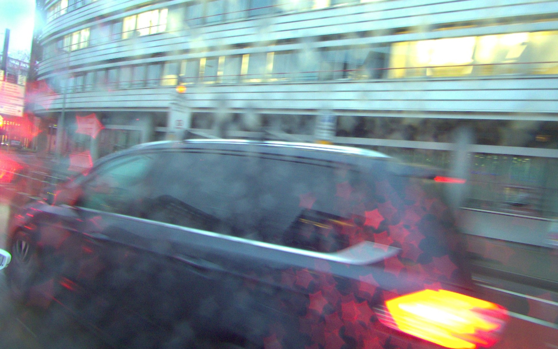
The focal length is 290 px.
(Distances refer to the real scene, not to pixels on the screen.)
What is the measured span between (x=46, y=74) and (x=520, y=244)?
3849 centimetres

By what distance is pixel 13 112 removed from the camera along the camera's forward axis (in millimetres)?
27333

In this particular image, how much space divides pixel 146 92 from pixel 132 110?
981 millimetres

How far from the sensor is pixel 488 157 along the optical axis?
11.5 meters

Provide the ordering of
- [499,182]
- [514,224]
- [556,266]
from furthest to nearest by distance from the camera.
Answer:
1. [499,182]
2. [514,224]
3. [556,266]

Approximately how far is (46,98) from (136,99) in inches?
924

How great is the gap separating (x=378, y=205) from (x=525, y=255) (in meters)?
10.8

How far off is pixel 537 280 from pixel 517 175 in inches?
237

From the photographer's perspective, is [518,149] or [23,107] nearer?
[518,149]

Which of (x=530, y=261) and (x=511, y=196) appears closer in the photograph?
(x=530, y=261)

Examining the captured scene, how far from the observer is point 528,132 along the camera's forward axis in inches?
428

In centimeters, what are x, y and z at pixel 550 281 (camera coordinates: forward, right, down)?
(654, 618, 216)

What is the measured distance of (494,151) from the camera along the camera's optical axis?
1113 cm

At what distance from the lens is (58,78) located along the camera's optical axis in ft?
95.0

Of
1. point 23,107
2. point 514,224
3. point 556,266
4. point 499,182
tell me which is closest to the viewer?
point 556,266

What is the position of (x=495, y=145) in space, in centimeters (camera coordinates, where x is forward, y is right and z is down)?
(1127, 848, -141)

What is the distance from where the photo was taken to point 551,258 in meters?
8.89

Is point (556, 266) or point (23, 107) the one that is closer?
point (556, 266)

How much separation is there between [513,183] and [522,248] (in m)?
2.51

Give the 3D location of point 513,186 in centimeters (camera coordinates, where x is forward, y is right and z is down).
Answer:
(1100, 893, 16)

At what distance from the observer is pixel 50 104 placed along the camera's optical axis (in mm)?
28688

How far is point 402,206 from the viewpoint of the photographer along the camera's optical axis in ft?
4.19

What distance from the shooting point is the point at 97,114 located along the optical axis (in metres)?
21.7
